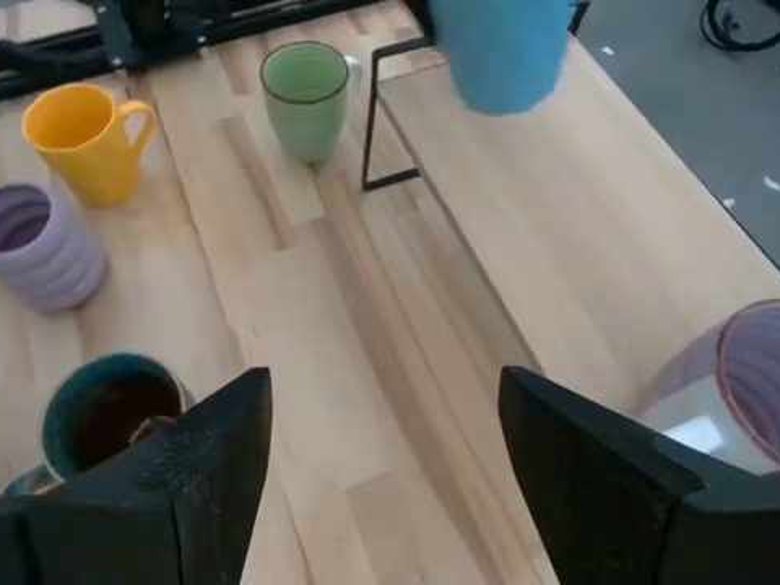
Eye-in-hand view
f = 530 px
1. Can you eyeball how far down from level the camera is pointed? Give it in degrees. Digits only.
62
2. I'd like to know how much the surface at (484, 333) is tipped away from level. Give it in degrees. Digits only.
0
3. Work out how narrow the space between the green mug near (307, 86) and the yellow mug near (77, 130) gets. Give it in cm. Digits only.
10.6
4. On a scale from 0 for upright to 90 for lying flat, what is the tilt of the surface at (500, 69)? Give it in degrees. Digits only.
5
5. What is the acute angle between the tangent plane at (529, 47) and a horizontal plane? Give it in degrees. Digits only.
88
